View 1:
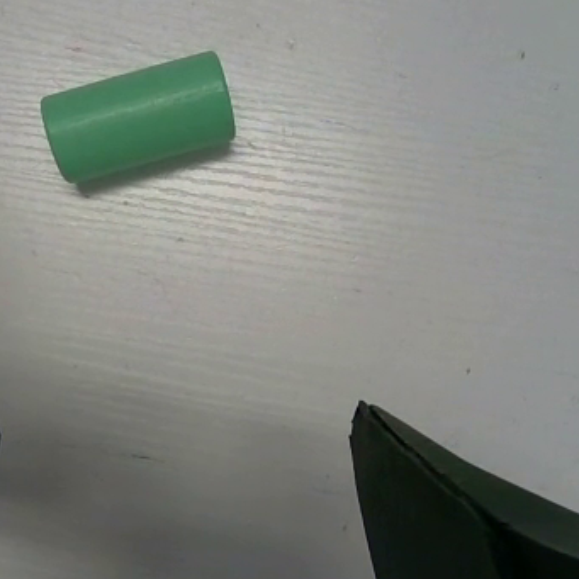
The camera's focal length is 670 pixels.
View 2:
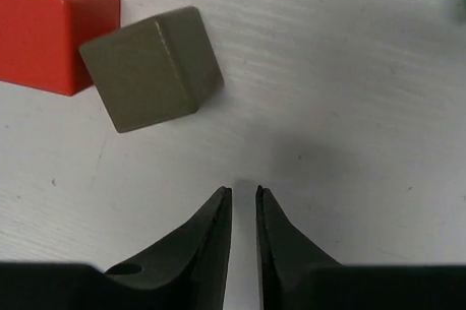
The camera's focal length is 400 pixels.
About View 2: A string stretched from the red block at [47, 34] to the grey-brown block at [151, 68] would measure 3.3 cm.
